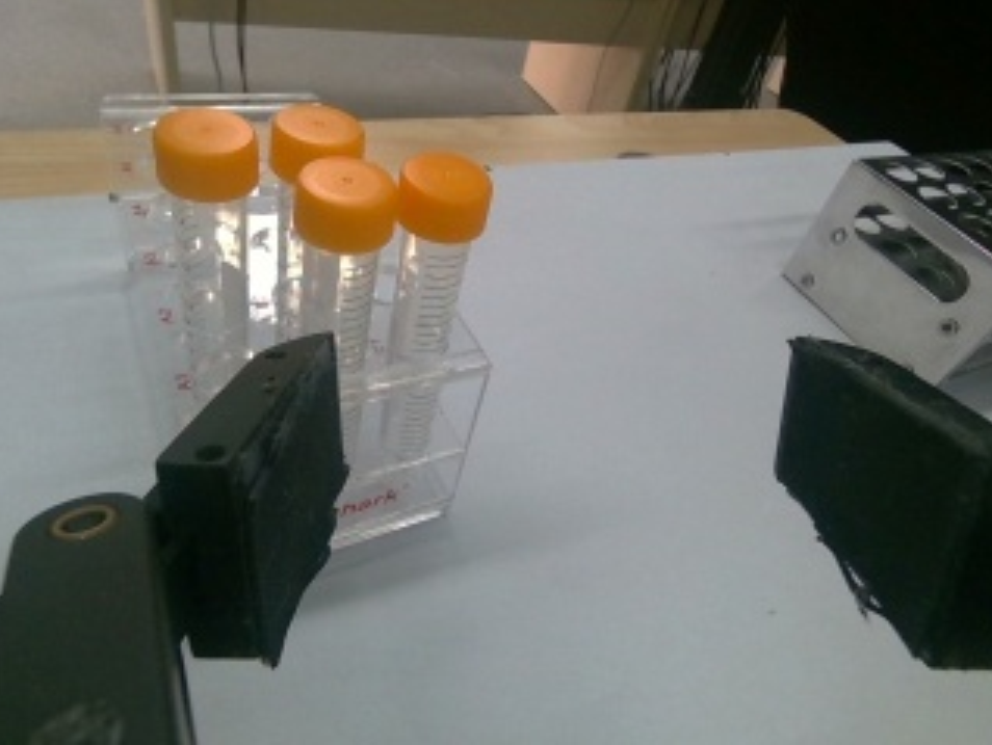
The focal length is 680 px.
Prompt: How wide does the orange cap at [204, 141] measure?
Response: 2 cm

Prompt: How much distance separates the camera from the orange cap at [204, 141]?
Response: 14 cm

